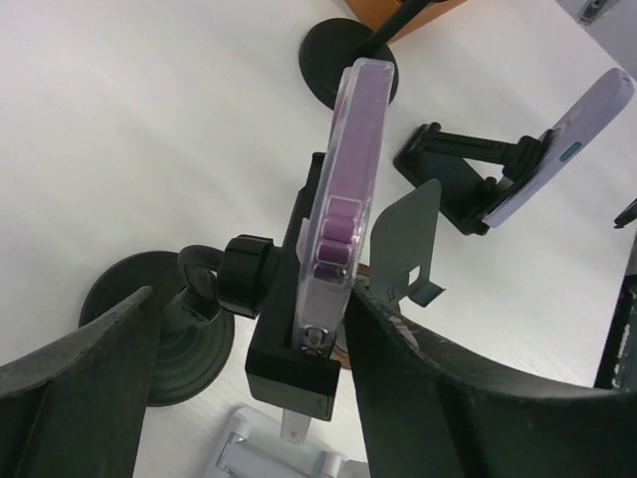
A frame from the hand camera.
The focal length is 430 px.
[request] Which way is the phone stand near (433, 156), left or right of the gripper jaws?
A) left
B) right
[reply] B) right
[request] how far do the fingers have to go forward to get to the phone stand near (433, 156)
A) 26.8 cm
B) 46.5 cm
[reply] A) 26.8 cm
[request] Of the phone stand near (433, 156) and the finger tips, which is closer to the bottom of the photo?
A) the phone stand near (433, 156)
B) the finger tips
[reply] B) the finger tips
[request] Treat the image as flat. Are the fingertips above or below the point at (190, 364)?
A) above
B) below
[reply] A) above
